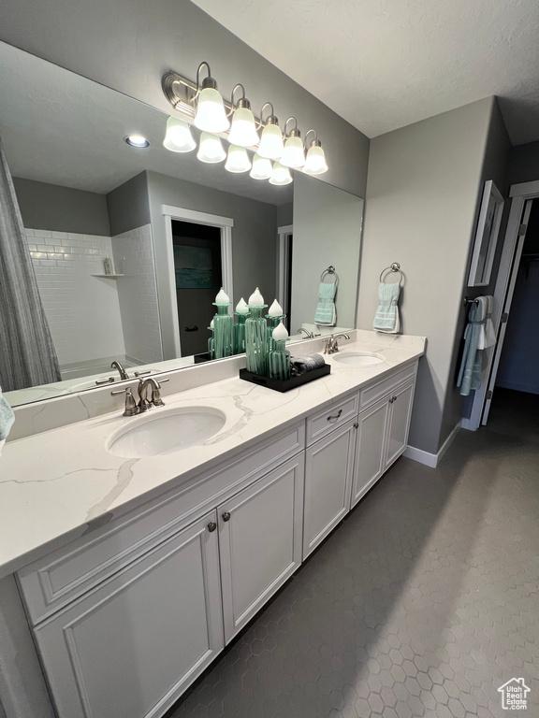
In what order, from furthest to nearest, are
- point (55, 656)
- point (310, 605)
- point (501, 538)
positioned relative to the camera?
point (501, 538)
point (310, 605)
point (55, 656)

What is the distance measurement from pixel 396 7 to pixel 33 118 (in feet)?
4.40

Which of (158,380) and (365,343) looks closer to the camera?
(158,380)

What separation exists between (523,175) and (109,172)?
2.85m

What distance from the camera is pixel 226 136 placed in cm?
125

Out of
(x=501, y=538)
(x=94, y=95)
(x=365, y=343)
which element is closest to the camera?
(x=94, y=95)

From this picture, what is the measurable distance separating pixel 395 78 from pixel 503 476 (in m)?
2.54

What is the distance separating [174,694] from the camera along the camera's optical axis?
0.86 meters

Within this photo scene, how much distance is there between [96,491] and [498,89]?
2495 millimetres

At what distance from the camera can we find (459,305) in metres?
1.88

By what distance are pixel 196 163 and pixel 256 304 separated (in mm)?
651

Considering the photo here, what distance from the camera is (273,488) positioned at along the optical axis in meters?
1.04

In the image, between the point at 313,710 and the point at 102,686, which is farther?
the point at 313,710

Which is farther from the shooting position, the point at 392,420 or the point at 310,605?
the point at 392,420

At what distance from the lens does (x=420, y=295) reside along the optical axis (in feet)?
6.52

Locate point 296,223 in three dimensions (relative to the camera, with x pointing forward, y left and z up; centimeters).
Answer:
(180, -16, 84)

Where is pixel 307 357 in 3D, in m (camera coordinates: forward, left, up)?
(1.51, -0.20, 0.01)

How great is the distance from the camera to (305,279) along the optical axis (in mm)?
1968

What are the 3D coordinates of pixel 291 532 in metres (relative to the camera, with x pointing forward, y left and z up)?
(1.19, -0.09, -0.71)

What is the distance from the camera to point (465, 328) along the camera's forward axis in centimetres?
208

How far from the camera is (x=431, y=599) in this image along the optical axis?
1263mm

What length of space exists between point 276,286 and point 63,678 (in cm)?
164

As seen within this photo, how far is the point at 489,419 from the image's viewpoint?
2900 mm
